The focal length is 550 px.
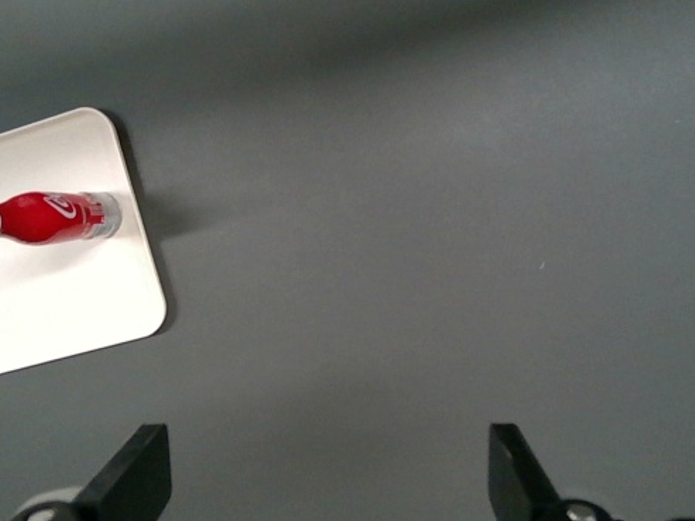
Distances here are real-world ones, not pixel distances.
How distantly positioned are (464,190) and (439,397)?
8.92 inches

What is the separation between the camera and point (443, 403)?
59.6 centimetres

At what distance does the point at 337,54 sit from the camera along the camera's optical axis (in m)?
0.568

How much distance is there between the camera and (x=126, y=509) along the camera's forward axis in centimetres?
11.8

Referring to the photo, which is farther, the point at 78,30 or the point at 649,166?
the point at 78,30

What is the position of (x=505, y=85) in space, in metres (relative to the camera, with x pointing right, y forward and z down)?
(0.163, 0.551, -0.181)

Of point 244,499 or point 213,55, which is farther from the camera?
point 244,499

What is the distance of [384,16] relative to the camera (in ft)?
1.829

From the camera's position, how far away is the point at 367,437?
2.004ft

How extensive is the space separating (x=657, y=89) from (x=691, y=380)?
30.4 centimetres

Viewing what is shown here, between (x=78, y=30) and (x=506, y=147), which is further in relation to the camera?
(x=78, y=30)

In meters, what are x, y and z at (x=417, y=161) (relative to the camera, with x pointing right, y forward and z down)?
(0.074, 0.570, -0.105)

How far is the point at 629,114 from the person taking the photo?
539 millimetres

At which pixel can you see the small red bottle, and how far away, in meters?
(38,218), 0.491 meters

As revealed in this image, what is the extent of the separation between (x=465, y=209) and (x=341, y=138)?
15.1cm

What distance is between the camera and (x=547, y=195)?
55.8 cm

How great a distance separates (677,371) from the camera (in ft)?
1.841

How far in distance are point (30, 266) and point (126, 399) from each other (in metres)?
0.191

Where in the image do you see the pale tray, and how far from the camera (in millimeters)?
(27, 303), 643 millimeters
